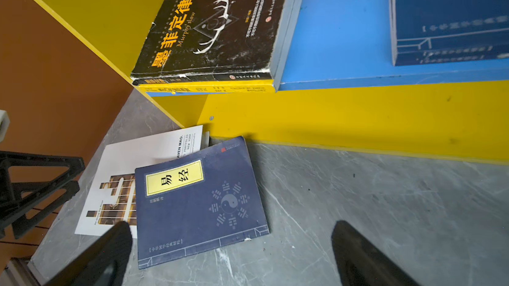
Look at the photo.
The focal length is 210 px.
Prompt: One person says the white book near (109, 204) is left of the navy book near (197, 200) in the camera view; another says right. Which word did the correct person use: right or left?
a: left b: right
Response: a

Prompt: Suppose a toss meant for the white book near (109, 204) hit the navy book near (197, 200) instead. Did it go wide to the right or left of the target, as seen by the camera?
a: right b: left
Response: a

